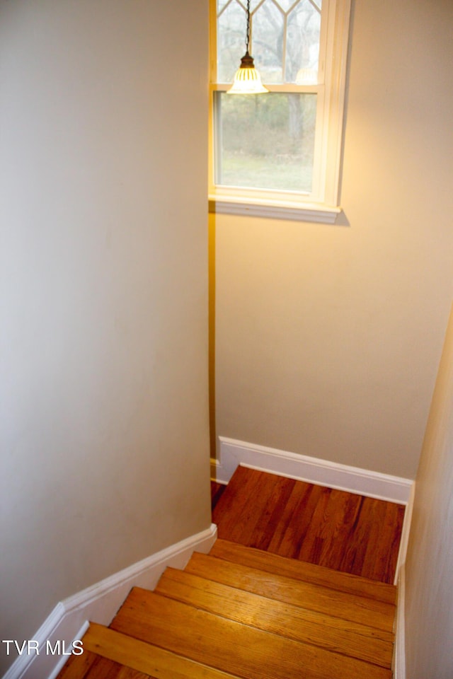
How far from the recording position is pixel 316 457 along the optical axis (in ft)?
11.5

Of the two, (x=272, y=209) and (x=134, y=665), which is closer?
(x=134, y=665)

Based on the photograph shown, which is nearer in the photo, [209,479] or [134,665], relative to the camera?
[134,665]

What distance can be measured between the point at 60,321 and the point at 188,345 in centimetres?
82

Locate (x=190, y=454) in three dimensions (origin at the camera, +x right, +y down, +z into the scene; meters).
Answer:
(-0.17, 0.55, 2.67)

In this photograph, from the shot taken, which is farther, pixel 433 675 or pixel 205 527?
pixel 205 527

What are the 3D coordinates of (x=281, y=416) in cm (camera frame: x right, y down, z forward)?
(34, 48, 350)

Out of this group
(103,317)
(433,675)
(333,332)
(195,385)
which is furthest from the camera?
(333,332)

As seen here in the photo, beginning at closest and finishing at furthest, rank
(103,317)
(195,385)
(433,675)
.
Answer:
(433,675) → (103,317) → (195,385)

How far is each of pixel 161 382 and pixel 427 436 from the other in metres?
1.44

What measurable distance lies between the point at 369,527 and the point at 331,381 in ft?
2.85

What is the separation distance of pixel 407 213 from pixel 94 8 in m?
1.72

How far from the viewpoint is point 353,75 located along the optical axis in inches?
102

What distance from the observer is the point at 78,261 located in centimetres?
171

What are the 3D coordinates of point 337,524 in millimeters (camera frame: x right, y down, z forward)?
(649, 1078, 3279)

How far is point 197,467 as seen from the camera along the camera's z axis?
109 inches

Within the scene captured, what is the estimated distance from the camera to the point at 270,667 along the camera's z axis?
2.09 meters

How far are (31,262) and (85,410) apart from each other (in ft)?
1.93

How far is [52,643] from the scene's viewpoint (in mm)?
1919

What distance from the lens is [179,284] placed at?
2264mm

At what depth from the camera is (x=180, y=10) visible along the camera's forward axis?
74.0 inches

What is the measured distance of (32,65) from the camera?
141 centimetres

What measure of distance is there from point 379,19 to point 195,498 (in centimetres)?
237
